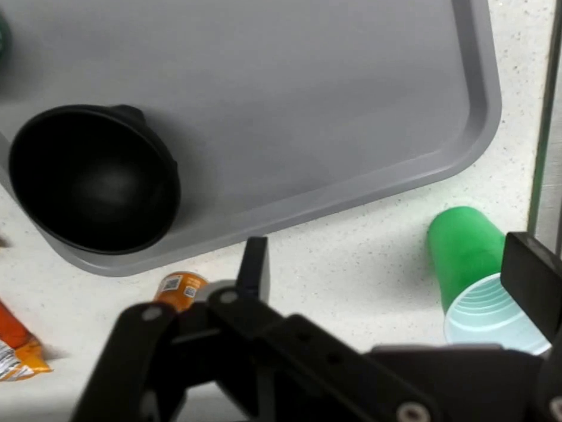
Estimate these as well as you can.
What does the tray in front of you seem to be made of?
It seems to be made of plastic.
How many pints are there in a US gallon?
There are eight pints in a US gallon.
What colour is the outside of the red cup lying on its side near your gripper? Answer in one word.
Green
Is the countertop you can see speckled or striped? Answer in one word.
Speckled
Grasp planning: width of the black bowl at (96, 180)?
122 millimeters
